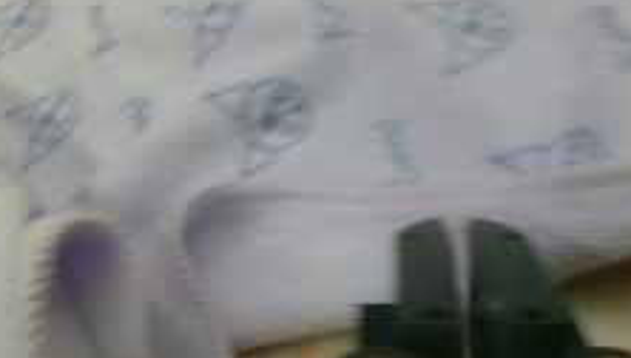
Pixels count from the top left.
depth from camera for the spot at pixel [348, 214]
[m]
about 0.129 m
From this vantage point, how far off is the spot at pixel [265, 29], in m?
about 0.183 m
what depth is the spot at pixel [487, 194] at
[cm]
about 11.4 cm
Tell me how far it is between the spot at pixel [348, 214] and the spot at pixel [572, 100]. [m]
about 0.056 m
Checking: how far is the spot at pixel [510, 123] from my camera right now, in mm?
about 136 mm
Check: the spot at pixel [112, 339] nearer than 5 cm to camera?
no
